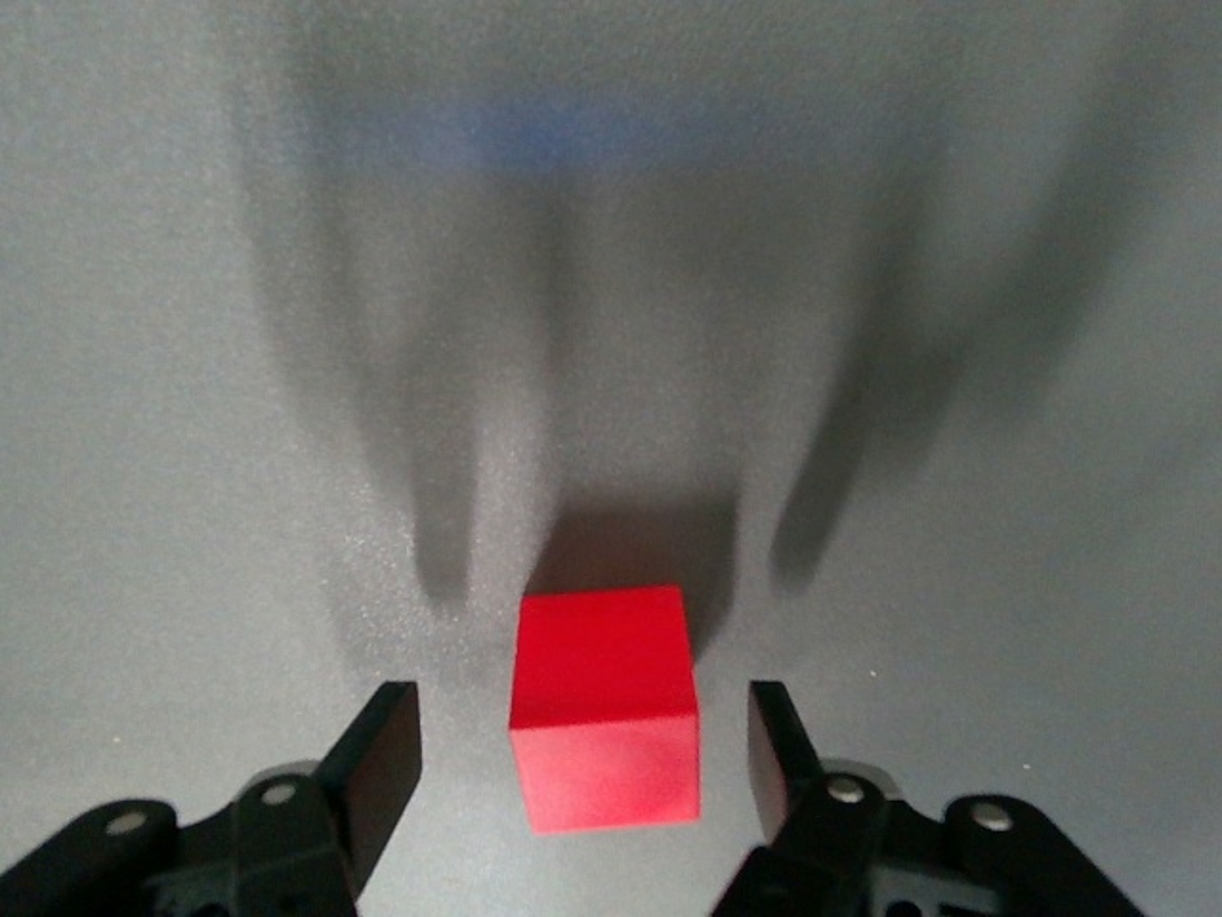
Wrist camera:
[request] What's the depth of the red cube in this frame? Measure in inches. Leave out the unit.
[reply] 5
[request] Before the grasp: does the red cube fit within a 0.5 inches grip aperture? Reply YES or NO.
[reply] NO
